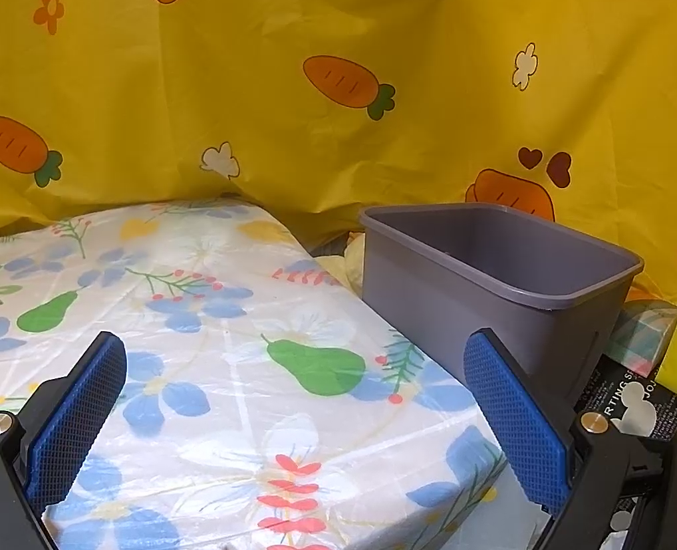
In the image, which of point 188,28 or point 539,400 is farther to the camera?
point 188,28

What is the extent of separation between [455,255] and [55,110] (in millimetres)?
617

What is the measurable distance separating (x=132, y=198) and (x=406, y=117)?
48.7 cm

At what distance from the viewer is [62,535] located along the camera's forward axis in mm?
159

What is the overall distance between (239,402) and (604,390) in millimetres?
408

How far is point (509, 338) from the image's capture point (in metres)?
0.26

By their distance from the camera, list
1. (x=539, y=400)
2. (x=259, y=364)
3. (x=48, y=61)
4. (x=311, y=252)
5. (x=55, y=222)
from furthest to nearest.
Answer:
(x=311, y=252) → (x=55, y=222) → (x=48, y=61) → (x=259, y=364) → (x=539, y=400)

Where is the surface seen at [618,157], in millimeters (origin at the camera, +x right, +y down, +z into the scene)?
(366, -135, 425)

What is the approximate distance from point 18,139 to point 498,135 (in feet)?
2.48

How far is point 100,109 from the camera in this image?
1.547 feet

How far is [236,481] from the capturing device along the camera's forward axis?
0.723 feet

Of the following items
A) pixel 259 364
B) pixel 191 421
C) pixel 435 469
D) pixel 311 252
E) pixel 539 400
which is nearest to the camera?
pixel 539 400

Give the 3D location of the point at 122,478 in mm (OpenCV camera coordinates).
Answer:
(-128, 132, 208)

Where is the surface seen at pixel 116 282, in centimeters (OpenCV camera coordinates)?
(-25.3, 1.4, 42.5)

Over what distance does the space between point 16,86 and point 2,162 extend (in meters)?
0.13

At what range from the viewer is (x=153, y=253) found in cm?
47.8

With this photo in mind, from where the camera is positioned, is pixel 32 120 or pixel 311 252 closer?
pixel 32 120

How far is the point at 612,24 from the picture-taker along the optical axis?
0.35 m

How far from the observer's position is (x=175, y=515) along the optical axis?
0.19 metres

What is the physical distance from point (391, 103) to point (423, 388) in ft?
1.77

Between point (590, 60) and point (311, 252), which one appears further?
point (311, 252)

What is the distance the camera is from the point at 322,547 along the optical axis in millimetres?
184

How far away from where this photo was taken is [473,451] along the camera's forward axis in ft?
0.79
